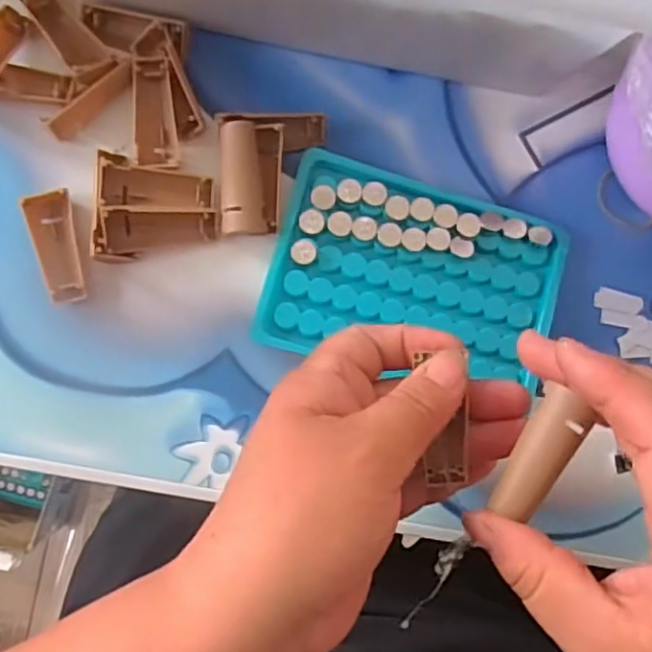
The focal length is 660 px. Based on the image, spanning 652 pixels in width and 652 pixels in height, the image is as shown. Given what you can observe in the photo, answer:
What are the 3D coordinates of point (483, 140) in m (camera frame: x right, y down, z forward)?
(0.077, -0.091, 0.324)

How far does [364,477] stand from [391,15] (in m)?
0.192

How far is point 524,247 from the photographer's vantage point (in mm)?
315

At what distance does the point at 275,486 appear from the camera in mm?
196

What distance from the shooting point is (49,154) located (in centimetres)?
30.6

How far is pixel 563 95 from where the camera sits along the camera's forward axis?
331 millimetres

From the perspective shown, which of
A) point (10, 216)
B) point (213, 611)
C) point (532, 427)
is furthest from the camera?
point (10, 216)

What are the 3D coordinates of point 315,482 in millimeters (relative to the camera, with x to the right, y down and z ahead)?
(-3, 46, 194)

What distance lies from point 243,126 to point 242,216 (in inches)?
1.60

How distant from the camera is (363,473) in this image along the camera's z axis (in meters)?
0.197

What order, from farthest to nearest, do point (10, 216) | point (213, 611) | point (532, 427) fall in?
point (10, 216)
point (532, 427)
point (213, 611)

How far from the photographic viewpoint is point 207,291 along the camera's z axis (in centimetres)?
30.7

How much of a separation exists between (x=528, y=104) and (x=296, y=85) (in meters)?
0.114

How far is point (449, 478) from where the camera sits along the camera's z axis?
0.244 m

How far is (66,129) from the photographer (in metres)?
0.298

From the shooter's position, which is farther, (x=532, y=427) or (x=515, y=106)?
(x=515, y=106)

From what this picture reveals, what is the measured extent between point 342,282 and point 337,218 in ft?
0.097

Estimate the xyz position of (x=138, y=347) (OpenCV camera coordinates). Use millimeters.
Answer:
(-86, 10, 304)

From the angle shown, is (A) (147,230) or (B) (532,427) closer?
(B) (532,427)

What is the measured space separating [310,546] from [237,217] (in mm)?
160

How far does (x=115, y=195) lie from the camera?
0.300m

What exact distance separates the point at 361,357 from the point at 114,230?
0.131m

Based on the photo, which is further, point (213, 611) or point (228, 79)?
point (228, 79)
